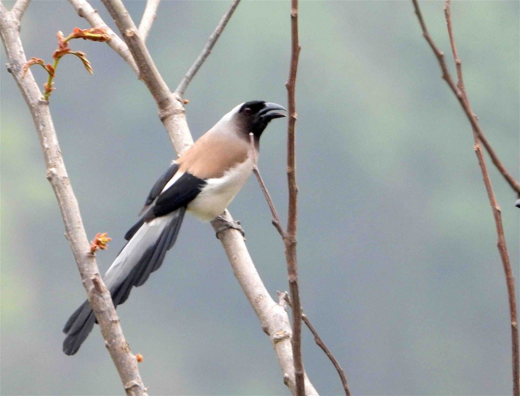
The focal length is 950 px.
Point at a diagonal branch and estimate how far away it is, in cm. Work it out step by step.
Location: (264, 189)
Edge pixels: (249, 134), (282, 237)
Span in pixels = sqrt((282 - 249)^2 + (237 - 134)^2) = 108 px
Actual span ≈ 10.7 cm
Distance from the camera = focal length * actual span / span in pixels = 950 * 10.7 / 108 = 94.1 cm
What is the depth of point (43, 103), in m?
0.987
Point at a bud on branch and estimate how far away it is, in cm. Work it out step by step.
Location: (64, 51)
Edge pixels: (21, 77), (102, 28)
Span in pixels = sqrt((102 - 21)^2 + (77 - 28)^2) = 95 px
Actual span ≈ 9.8 cm
Distance from the camera = focal length * actual span / span in pixels = 950 * 9.8 / 95 = 98.0 cm
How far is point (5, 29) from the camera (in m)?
1.040
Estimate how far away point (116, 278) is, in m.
1.297
